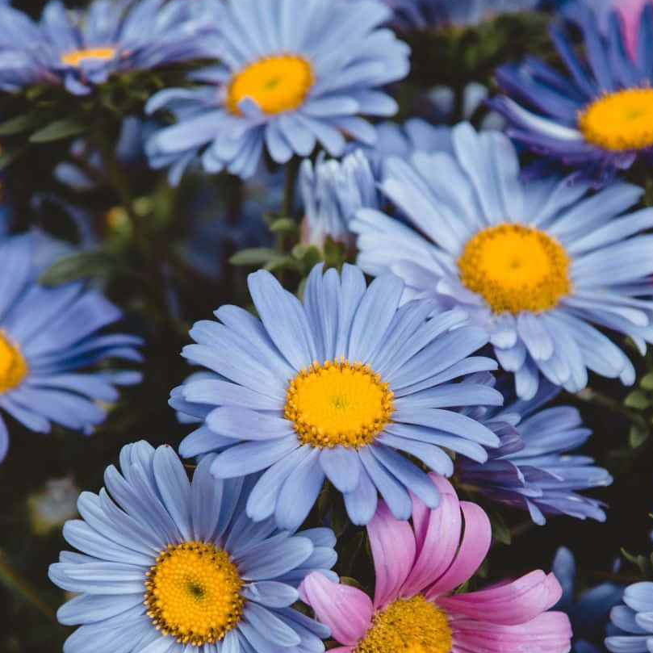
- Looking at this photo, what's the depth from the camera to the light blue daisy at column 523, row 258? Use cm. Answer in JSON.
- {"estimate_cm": 27.3}
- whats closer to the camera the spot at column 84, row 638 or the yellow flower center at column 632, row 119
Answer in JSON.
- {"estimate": "spot at column 84, row 638"}
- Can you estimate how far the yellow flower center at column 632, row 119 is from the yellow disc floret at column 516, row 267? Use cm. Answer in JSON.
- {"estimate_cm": 3.9}
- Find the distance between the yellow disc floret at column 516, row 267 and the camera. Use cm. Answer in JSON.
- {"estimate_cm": 27.2}
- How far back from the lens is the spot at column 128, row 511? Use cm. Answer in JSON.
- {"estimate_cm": 23.9}
